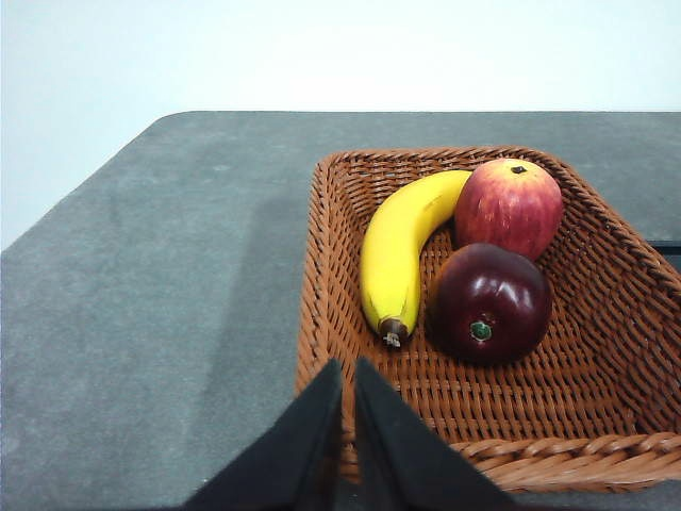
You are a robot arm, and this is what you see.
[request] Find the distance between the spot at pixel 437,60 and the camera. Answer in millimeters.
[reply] 666 mm
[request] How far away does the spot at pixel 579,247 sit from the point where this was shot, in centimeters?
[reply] 31.7 cm
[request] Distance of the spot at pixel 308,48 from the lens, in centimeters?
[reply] 65.7 cm
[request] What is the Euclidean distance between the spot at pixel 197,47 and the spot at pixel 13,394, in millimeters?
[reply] 531 mm
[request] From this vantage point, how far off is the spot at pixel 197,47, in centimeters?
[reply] 65.6 cm
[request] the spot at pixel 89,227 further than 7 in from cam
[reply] Yes
